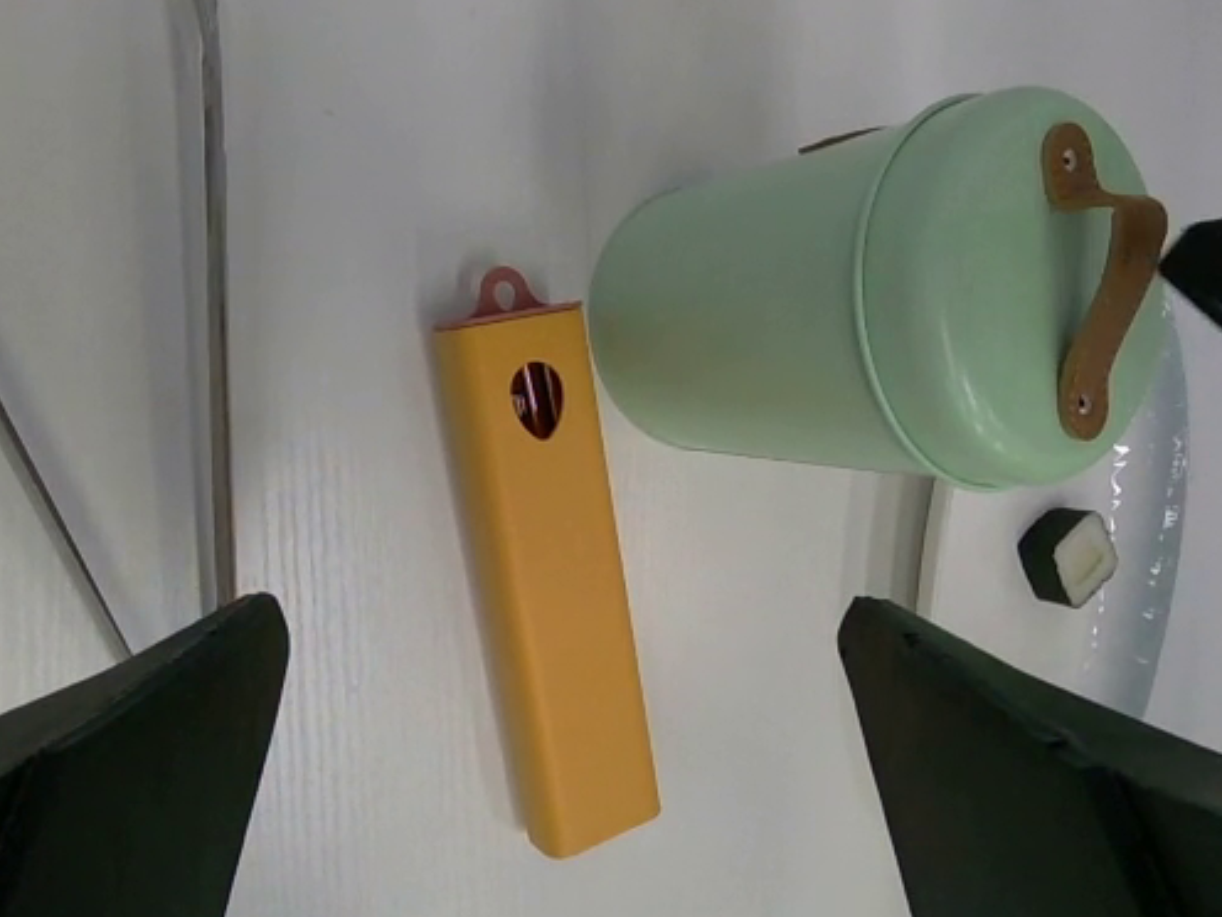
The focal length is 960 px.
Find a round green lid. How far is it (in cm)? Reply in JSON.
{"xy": [976, 274], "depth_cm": 23.5}
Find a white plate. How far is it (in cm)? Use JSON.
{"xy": [1097, 649], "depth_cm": 53.2}
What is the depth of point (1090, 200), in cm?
24.2
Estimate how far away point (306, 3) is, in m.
0.307
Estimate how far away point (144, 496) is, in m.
0.297
